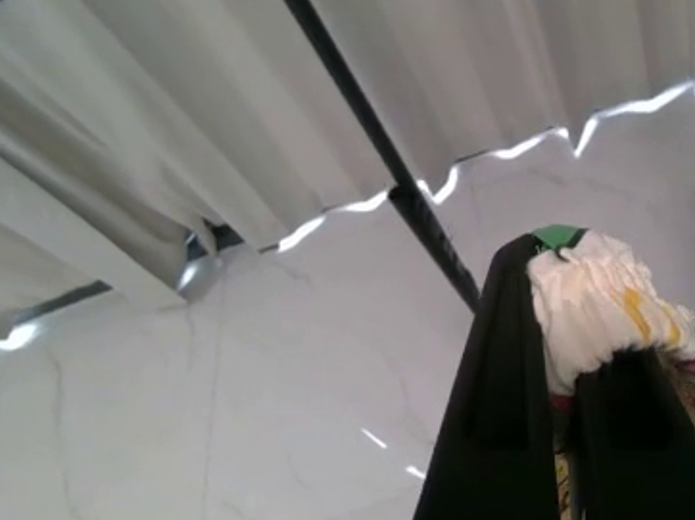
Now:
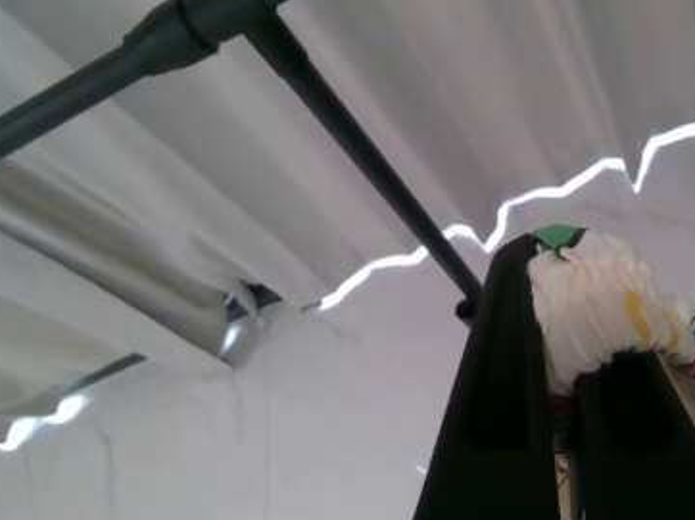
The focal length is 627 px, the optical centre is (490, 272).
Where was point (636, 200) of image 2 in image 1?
[576, 167]
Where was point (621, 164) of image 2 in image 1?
[564, 132]
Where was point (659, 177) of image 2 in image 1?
[598, 147]
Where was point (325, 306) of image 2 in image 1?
[282, 248]
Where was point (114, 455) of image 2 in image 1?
[65, 380]
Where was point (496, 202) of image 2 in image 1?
[449, 159]
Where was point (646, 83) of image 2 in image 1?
[591, 60]
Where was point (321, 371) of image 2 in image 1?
[274, 308]
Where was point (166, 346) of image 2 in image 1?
[128, 275]
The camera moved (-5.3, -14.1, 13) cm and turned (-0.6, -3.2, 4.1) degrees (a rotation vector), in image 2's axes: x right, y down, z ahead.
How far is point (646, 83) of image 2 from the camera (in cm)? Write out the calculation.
Same point in image 1: (591, 60)
Lens distortion: small
Without the rotation = (591, 60) rotated by (0.6, 3.2, -4.1) degrees = (612, 42)
Shift in y = 42 − 83 = -41 px
Pixels from centre = 42 − 272 = -230 px
Depth = (focal length × move down − pixels from centre × move ahead) / shift = (627 × (-14.1) − (-230) × 13) / (-41) = (-8840.7 − (-2990)) / (-41) = -5850.7 / (-41) = 142.7 cm
